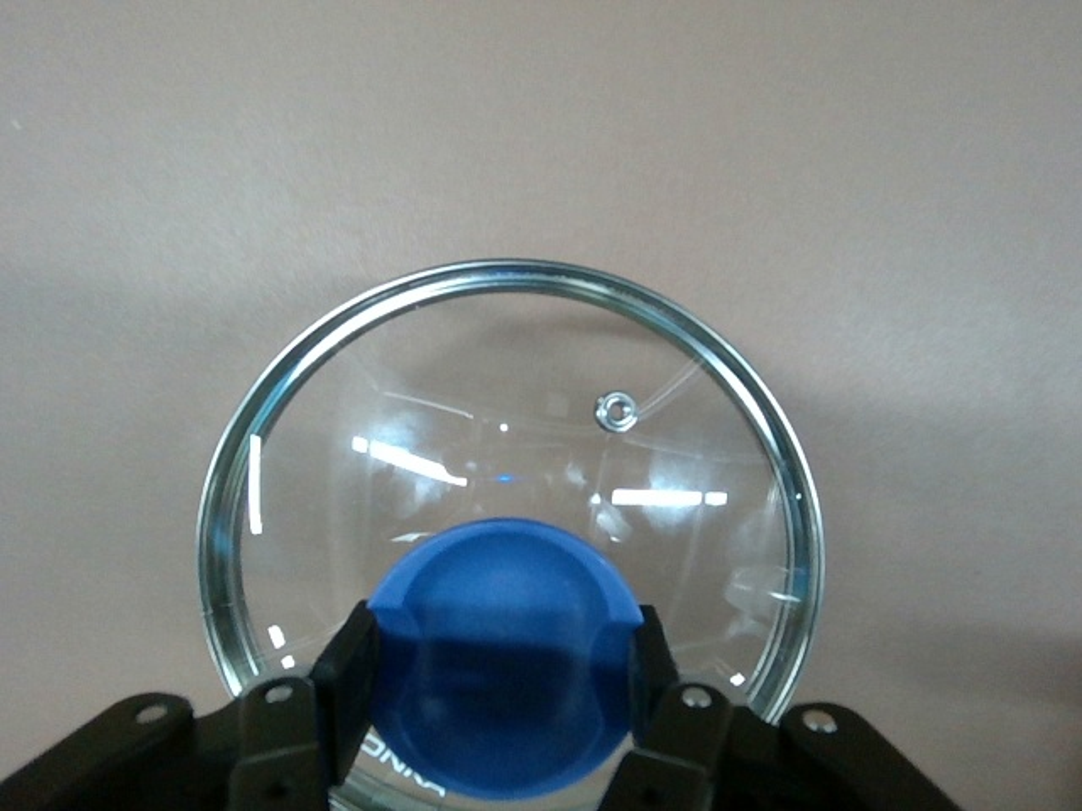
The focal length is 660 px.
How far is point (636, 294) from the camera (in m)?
0.19
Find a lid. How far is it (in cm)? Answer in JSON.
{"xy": [528, 392], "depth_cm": 25.5}
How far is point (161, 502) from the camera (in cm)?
26.4
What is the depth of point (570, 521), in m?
0.26
